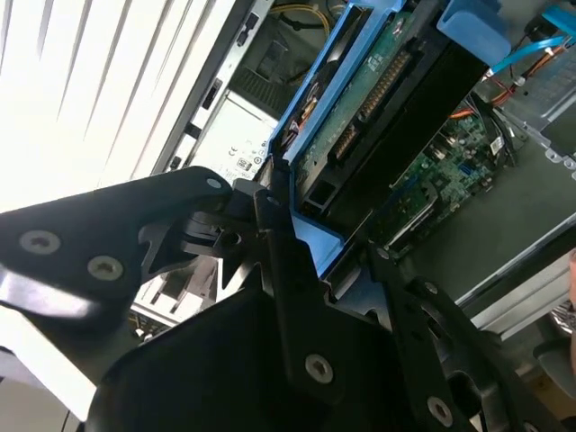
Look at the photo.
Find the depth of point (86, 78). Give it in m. 0.449m
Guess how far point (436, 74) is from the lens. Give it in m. 0.109m
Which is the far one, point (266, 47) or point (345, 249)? point (266, 47)
